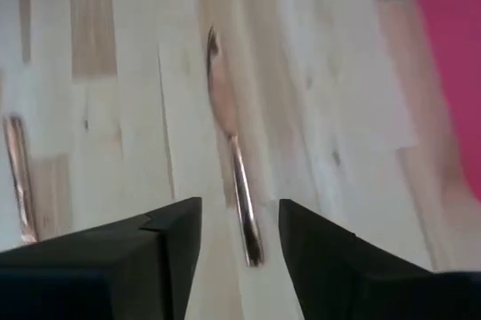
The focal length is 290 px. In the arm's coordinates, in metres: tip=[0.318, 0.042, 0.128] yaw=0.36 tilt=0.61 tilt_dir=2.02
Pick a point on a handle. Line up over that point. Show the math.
Handle: pixel (249, 223)
Where the gripper would land: (236, 224)
Offset right in the image ~ 0.011 m
Offset up in the image ~ 0.000 m
Image right, in the arm's axes = (cos(yaw), sin(yaw)) = (cos(0.36), sin(0.36)) = (0.936, 0.352)
Image up, in the arm's axes = (-sin(yaw), cos(yaw)) = (-0.352, 0.936)
Move = offset right * image right + offset up * image up = 0.011 * (0.936, 0.352) + 0.000 * (-0.352, 0.936) = (0.010, 0.004) m
Goal = tip + move = (0.318, 0.042) + (0.010, 0.004) = (0.328, 0.046) m
Distance to move = sqrt(0.010**2 + 0.004**2) = 0.011 m
Lined up already (within 0.02 m)? 0.011 < 0.02, so yes
